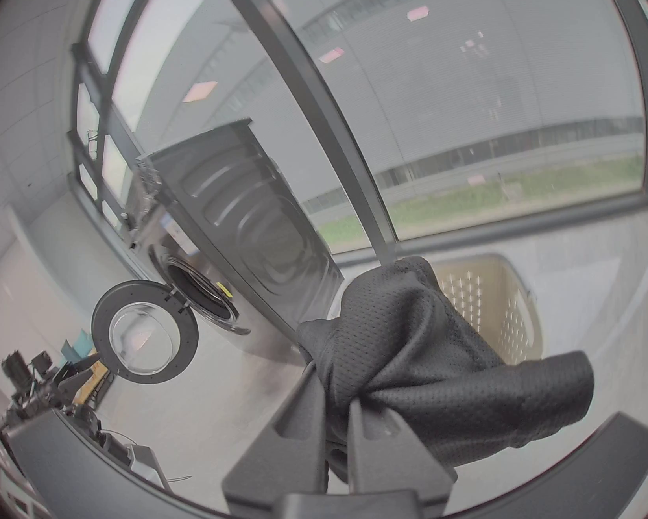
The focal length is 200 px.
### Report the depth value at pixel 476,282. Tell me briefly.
It's roughly 36.8 cm from the lens.

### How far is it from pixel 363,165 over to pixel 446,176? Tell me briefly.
About 34.6 cm apart.

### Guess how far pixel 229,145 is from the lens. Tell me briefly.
49.4 cm or so.

